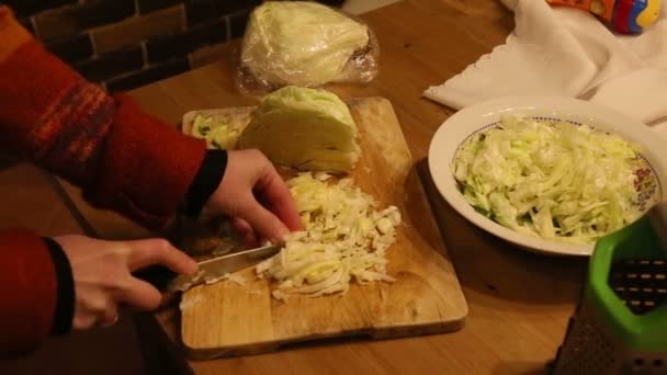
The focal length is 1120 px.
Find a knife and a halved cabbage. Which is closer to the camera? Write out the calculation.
Knife: pixel (204, 270), depth ≈ 123.4 cm
Halved cabbage: pixel (304, 131), depth ≈ 137.5 cm
Compare the depths: 123.4 < 137.5
Closer: knife
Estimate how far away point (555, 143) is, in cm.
138.2
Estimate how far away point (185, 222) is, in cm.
133.3
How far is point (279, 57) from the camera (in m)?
1.578
